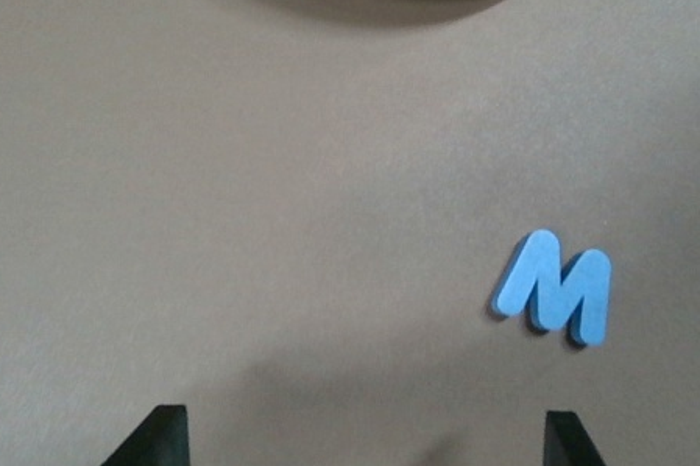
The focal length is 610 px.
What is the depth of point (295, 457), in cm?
18.5
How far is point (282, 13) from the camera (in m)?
0.212
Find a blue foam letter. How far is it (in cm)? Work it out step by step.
Pixel: (568, 298)
Opposite edges: (508, 267), (607, 302)
Span in pixels = √((607 − 508)² + (302 − 267)²) = 105 px
Physical span ≈ 3.6 cm
Depth = focal length × physical span / span in pixels = 610 × 3.6 / 105 = 20.9 cm
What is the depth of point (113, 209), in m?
0.190
